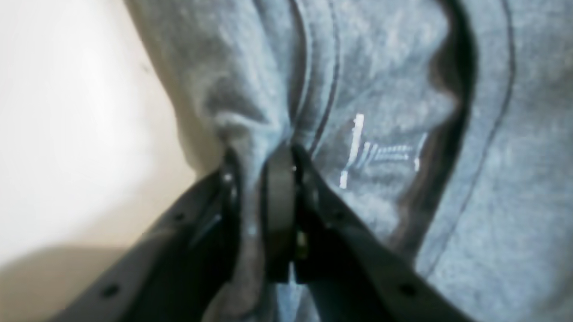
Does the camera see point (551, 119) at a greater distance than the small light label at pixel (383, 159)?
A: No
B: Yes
B
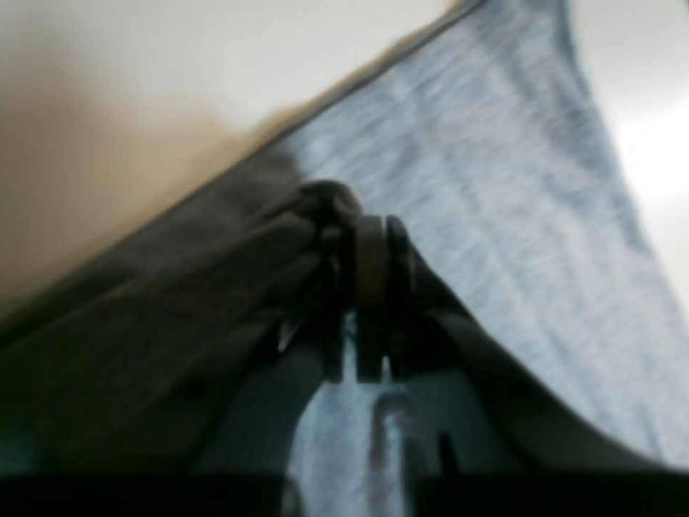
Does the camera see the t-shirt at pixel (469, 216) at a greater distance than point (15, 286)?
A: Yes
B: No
A
